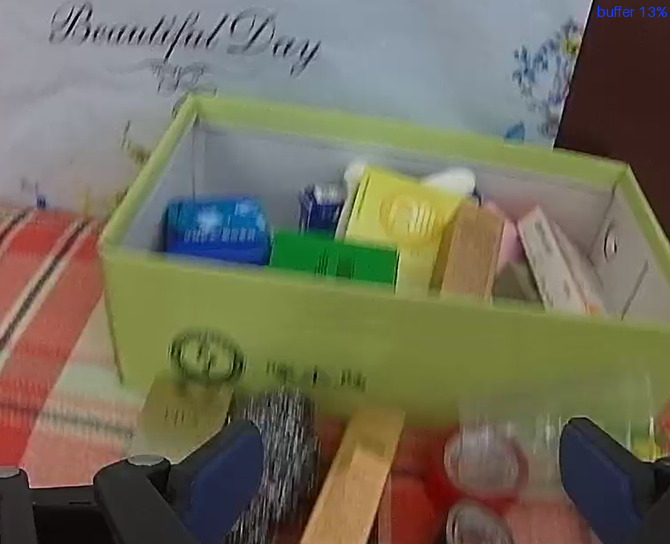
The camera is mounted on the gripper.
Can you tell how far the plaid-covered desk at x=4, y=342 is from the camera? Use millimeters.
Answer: 324 millimeters
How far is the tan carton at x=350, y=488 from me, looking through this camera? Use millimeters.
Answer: 254 millimeters
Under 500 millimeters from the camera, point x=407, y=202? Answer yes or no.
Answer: yes
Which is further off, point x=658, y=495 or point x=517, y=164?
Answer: point x=517, y=164
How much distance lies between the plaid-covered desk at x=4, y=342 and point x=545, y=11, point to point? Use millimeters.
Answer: 357 millimeters
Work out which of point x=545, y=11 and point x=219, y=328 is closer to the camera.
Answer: point x=219, y=328
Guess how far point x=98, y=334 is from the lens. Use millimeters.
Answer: 340 millimeters
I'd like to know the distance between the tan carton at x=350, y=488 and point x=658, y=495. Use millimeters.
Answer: 172 millimeters
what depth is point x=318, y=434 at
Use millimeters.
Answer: 306 millimeters
